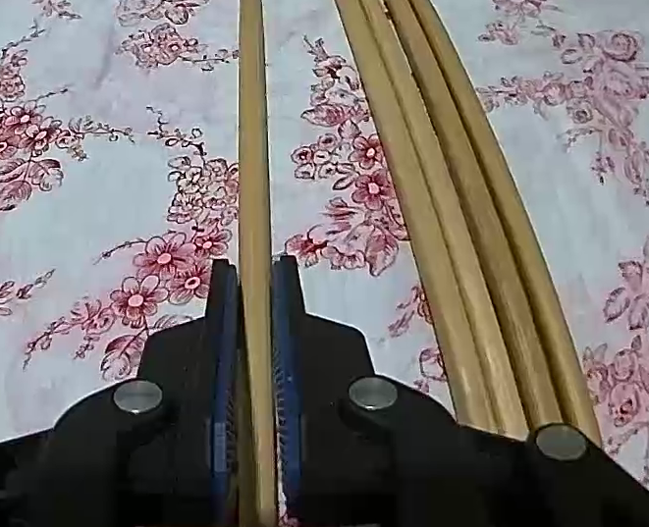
[request] Between the surface at (0,40) and the surface at (551,443), which is at greater depth? Format: JSON
[reply] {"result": "surface at (0,40)"}
[request] depth check: the surface at (371,455) beyond the surface at (592,195)? Format: JSON
[reply] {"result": false}
[request] For this image, is the surface at (77,291) less than 30 cm away from the camera? Format: JSON
[reply] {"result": true}
[request] How far away from the viewer does the surface at (320,66) sit in cm? Roughly is fine. Format: JSON
[reply] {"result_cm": 17}
[request] The surface at (371,455) and the surface at (320,66): distance in cm? Roughly is fine. Format: JSON
[reply] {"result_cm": 12}
